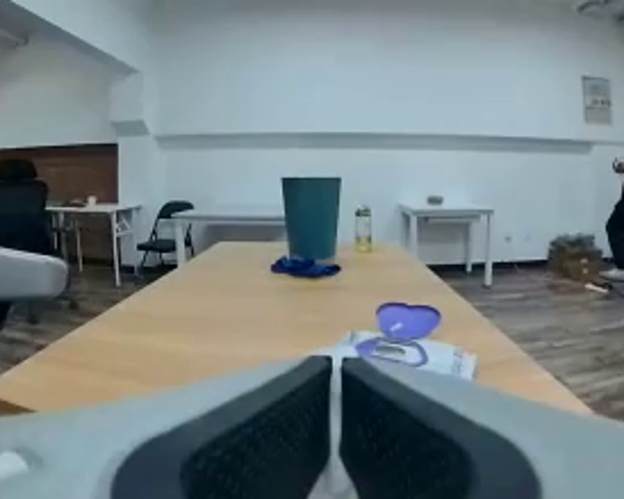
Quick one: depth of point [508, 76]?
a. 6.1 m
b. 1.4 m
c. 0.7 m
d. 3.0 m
d

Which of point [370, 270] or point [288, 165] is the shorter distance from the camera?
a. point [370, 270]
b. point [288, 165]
a

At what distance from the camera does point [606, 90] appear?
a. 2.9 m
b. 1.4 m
a

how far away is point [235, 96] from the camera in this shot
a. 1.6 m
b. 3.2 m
b

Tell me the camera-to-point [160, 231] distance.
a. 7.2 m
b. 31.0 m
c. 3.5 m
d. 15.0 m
c

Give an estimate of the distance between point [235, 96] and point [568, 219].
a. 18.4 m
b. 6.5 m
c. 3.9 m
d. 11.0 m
c

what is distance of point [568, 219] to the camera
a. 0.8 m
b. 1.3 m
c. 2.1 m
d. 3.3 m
d

